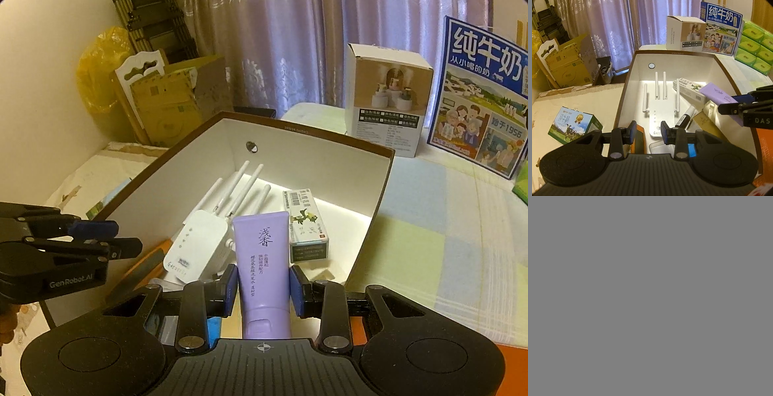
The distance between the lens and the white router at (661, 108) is 253 millimetres.
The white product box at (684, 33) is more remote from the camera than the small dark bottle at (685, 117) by 119 millimetres.
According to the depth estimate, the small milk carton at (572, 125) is 449 millimetres from the camera.
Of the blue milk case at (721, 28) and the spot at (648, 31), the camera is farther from the spot at (648, 31).
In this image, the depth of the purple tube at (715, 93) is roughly 181 millimetres.
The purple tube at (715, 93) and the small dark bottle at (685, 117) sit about 103 millimetres from each other.
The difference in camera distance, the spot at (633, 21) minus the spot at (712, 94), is 896 millimetres.
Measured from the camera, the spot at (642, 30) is 1210 millimetres away.
